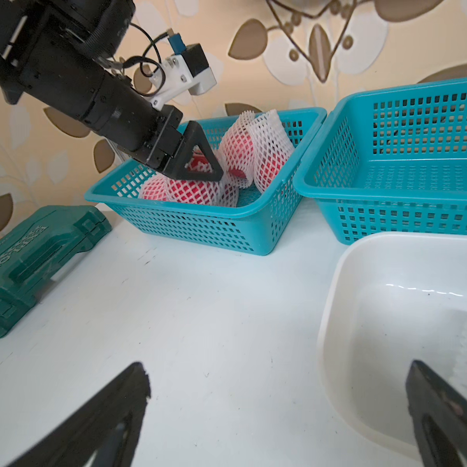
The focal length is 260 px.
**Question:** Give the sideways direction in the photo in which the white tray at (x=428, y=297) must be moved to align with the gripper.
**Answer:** Left

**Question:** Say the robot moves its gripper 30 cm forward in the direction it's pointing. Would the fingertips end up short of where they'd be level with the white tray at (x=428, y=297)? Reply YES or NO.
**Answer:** NO

